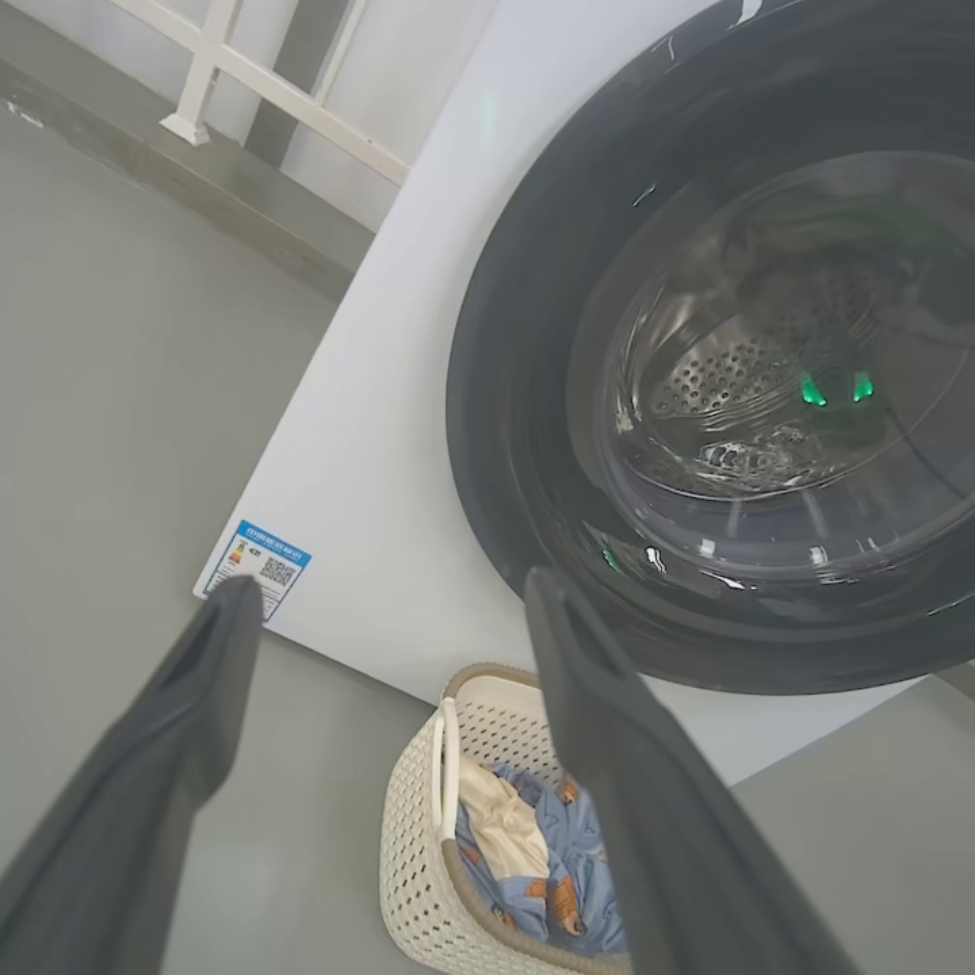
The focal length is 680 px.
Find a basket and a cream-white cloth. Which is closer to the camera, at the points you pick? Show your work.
Basket: at (488, 722), depth ≈ 62.0 cm
Cream-white cloth: at (500, 817), depth ≈ 52.8 cm
Depths: 52.8 < 62.0
Closer to the camera: cream-white cloth
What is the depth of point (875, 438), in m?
0.493
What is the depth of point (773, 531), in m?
0.530
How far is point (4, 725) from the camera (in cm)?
46.6
